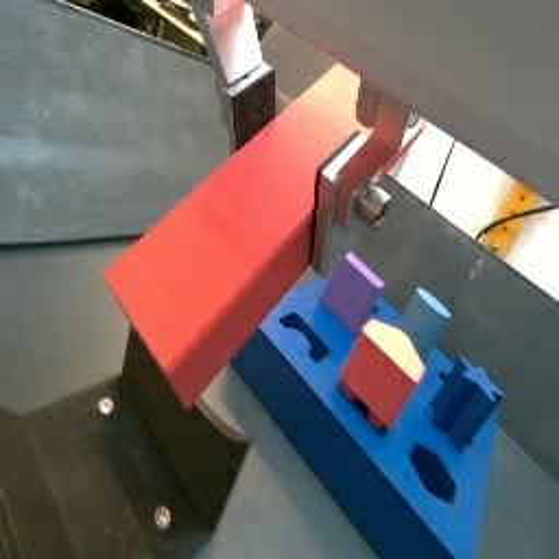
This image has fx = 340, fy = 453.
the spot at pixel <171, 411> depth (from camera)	24 cm
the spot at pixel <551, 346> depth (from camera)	46 cm
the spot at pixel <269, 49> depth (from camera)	111 cm
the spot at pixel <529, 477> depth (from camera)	43 cm
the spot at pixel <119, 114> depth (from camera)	42 cm
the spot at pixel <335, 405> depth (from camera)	29 cm
